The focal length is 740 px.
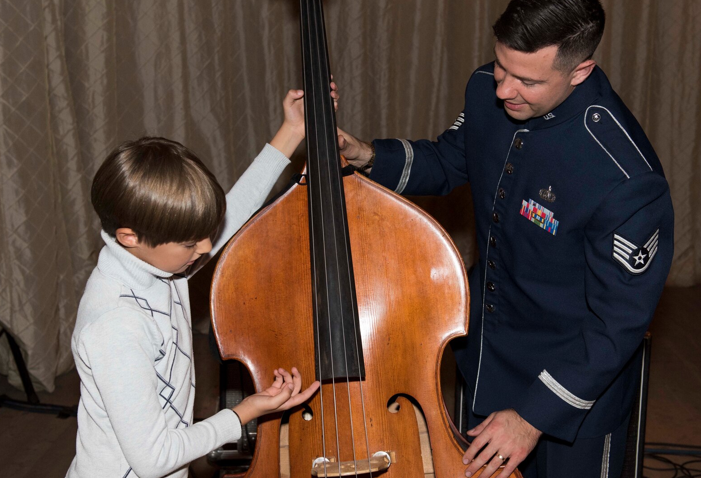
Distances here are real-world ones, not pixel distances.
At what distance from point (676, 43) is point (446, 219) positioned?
1.29 meters

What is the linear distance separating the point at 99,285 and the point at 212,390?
1641 mm

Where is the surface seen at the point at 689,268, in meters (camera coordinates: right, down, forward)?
(1.60, 0.14, 3.49)

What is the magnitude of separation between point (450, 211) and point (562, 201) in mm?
1898

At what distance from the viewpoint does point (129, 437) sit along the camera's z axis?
1.05 meters

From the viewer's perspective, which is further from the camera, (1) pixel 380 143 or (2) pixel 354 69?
(2) pixel 354 69

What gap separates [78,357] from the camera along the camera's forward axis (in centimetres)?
111

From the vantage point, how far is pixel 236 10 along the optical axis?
9.13 ft

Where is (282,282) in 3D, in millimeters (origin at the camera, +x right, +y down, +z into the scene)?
(-112, 72, 1235)

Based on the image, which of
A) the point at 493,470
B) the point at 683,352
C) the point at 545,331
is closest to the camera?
the point at 493,470

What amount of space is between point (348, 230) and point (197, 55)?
1.73 metres

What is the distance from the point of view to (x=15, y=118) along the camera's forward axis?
2.38 m

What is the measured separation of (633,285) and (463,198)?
6.54ft

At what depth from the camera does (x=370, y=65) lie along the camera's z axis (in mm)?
3012

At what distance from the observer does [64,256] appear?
2.63 m

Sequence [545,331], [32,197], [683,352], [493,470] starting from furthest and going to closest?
[683,352]
[32,197]
[545,331]
[493,470]

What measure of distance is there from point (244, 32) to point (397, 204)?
5.79 feet

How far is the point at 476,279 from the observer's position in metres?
1.54

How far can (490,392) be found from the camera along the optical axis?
1.47 metres

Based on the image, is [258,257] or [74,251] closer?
[258,257]

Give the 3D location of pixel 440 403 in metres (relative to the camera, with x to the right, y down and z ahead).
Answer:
(0.14, 0.26, 1.18)

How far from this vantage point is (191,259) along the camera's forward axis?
44.9 inches

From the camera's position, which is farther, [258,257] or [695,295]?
[695,295]
